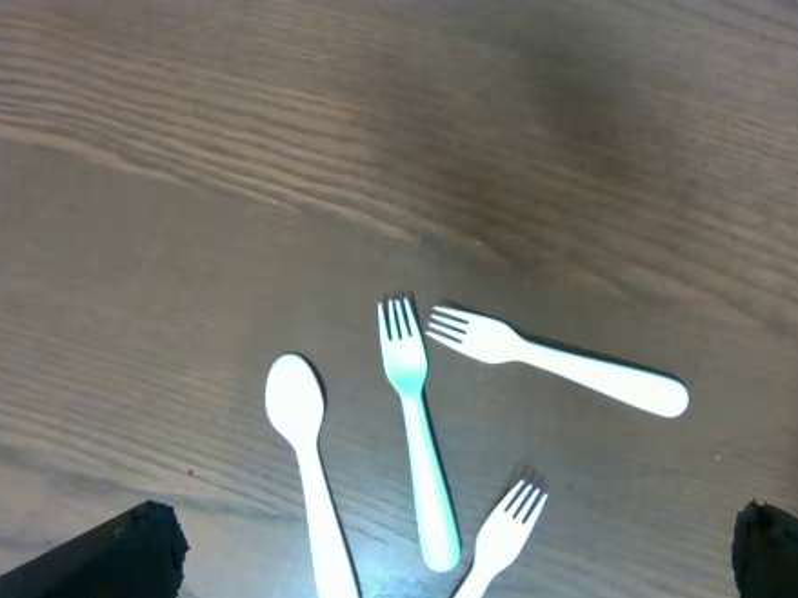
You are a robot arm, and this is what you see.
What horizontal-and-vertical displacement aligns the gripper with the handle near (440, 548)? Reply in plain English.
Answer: Shift 0.6 cm left and 19.2 cm down.
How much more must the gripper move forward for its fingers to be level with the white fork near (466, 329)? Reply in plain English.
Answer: Close to 25.3 cm.
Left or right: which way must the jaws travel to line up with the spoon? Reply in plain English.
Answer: Left, I think.
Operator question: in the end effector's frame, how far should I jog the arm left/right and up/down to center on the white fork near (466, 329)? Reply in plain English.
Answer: Move 0.9 cm right and 8.8 cm down.
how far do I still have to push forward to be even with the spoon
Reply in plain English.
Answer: Something like 22.7 cm.
